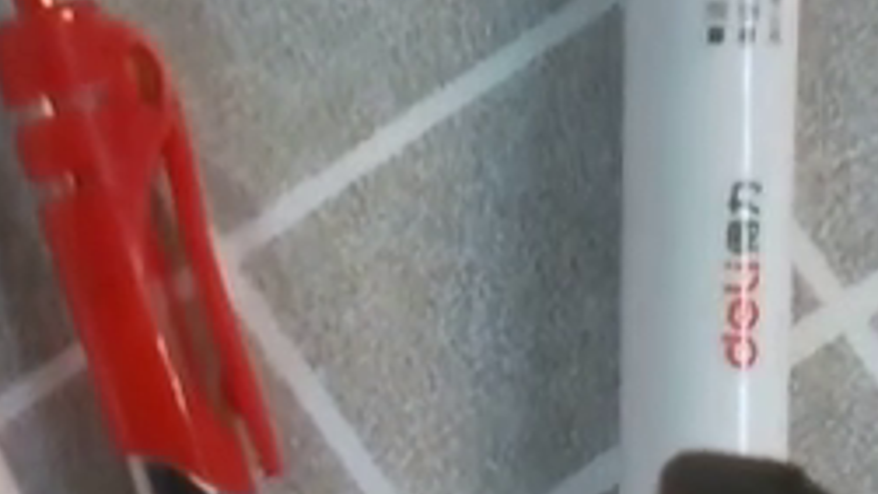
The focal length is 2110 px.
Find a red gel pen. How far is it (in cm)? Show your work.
Position in the image: (103, 148)
Edge pixels: (134, 477), (275, 436)
Size in the image = √((275 − 134)² + (477 − 436)²) = 147 px
Actual size ≈ 1.4 cm
Depth = focal length × actual size / size in the image = 2110 × 1.4 / 147 = 20.1 cm
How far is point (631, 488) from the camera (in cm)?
20.4
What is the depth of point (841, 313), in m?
0.206
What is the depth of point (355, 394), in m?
0.207
